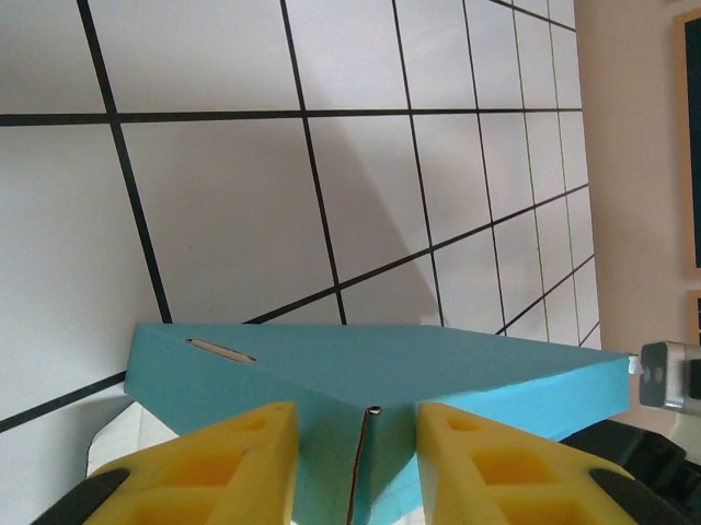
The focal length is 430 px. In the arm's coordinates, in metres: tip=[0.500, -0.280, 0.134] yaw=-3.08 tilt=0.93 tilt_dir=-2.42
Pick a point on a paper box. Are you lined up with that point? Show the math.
Paper box: pixel (356, 382)
Where the gripper would land if lowered straight down: (355, 422)
Error right in the picture ≈ 0.008 m
Error up in the picture ≈ 0.006 m
Picture right, in the arm's axes = (cos(yaw), sin(yaw)) = (cos(-3.08), sin(-3.08)) = (-0.998, -0.062)
Picture up, in the arm's axes = (-sin(yaw), cos(yaw)) = (0.062, -0.998)
Move = error right × picture right + error up × picture up = 0.008 × (-0.998, -0.062) + 0.006 × (0.062, -0.998) = (-0.008, -0.006) m
New position = tip + move = (0.500, -0.280) + (-0.008, -0.006) = (0.492, -0.286) m
Distance to move = √((-0.008)² + (-0.006)²) = 0.010 m
Lined up (within 0.02 m)? 0.010 < 0.02, so yes
